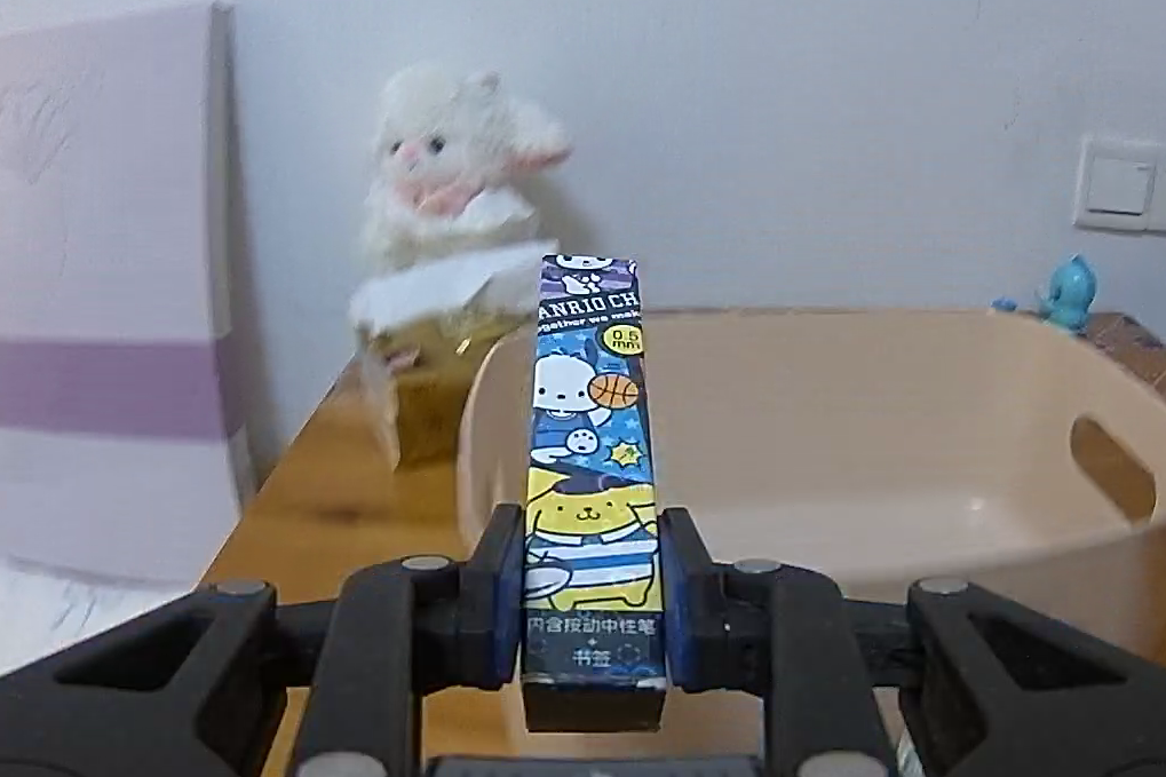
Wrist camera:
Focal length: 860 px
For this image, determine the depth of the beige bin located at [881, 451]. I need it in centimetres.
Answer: 45.1 centimetres.
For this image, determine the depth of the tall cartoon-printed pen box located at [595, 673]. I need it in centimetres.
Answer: 11.1 centimetres.
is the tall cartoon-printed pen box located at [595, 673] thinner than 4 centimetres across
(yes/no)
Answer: Yes.
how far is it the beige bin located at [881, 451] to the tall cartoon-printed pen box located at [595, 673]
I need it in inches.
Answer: 14.8 inches.
